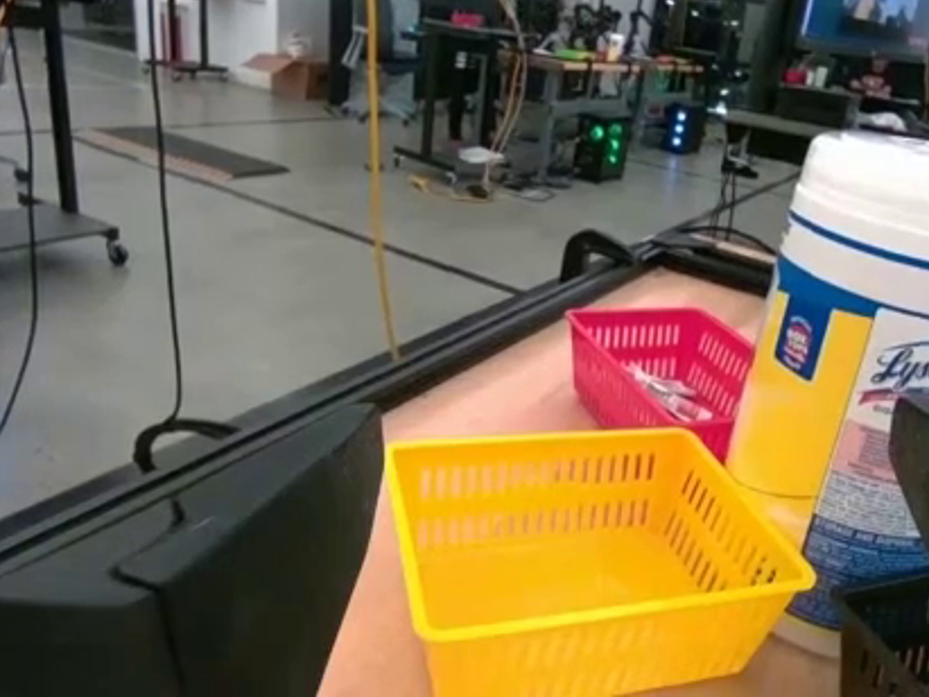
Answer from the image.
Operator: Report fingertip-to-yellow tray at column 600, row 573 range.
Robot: About 25.5 centimeters straight-line.
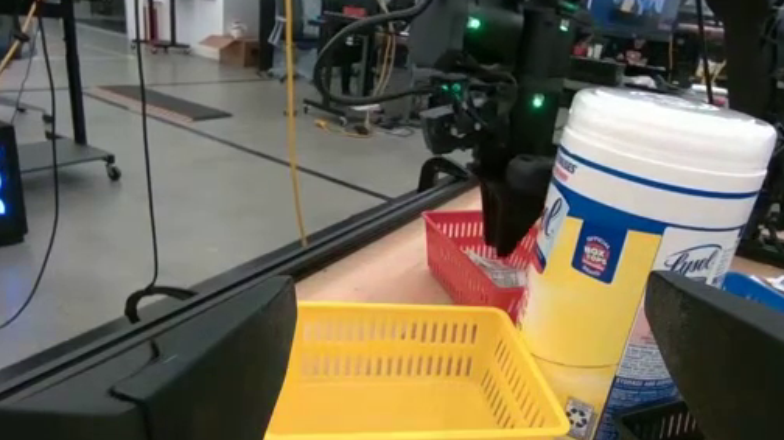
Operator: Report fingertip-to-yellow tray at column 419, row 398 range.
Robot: About 24.9 centimeters straight-line.
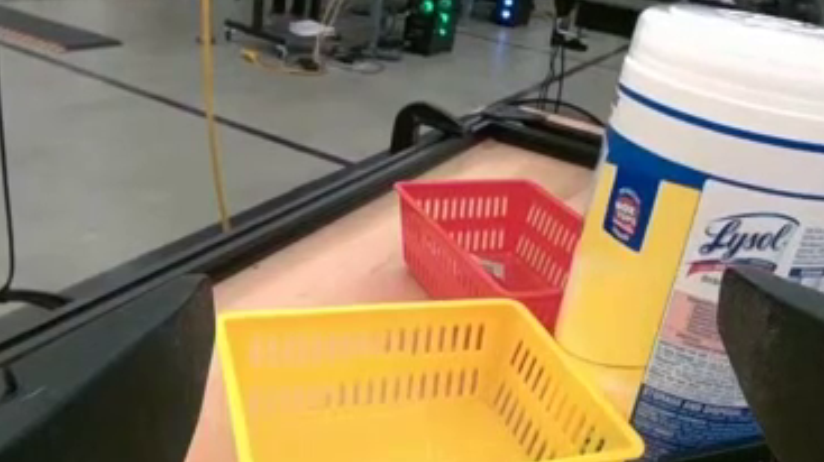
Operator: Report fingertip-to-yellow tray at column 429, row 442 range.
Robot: About 25.4 centimeters straight-line.
